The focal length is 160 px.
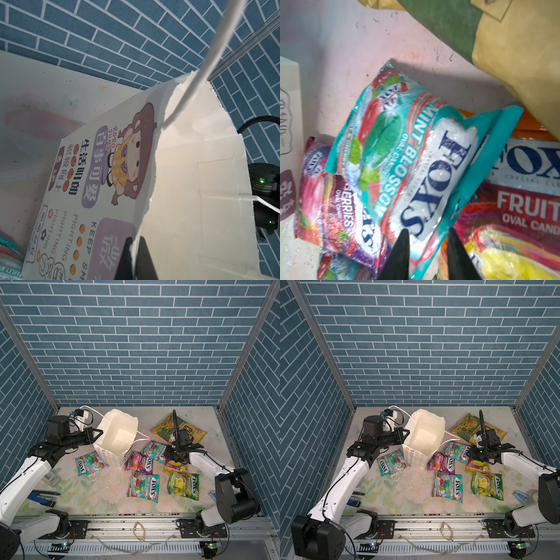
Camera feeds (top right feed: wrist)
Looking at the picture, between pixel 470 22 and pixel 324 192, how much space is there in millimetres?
201

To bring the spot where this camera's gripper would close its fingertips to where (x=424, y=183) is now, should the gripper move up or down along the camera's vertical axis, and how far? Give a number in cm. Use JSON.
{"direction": "up", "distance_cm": 2.6}

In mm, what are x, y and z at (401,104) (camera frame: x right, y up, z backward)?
(-14, 26, -127)

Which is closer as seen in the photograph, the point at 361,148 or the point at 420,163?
the point at 420,163

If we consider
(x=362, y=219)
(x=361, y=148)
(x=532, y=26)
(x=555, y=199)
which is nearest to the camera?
(x=532, y=26)

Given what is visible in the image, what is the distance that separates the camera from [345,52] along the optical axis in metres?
0.21

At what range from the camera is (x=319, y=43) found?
232 millimetres

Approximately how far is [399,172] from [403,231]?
1.57 inches

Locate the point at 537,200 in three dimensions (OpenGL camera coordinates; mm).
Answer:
(74, -35, -94)

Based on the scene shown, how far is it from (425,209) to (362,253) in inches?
5.23

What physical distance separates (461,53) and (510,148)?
0.221 feet

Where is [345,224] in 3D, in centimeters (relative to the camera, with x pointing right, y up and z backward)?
(-8.6, -9.2, -18.2)

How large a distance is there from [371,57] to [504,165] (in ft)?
0.59

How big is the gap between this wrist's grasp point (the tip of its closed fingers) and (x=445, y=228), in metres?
0.02

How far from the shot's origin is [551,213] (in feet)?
0.30

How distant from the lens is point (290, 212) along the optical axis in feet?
0.66

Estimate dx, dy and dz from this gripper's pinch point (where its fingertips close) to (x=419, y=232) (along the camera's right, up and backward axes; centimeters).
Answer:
(-0.3, -0.4, -1.1)

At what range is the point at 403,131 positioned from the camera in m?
0.12

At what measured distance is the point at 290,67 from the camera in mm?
172

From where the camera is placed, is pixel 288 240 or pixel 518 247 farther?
pixel 288 240

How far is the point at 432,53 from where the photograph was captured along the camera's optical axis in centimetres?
15.9

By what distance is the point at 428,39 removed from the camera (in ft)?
0.53

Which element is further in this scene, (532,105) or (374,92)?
(374,92)

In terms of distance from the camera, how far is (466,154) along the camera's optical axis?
0.10m

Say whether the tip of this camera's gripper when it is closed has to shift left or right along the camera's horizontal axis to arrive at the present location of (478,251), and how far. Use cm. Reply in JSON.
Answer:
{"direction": "right", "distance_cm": 3.9}

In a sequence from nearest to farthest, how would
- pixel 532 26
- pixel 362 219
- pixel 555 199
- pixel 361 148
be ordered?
pixel 532 26 → pixel 555 199 → pixel 361 148 → pixel 362 219

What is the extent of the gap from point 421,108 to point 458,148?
0.04 meters
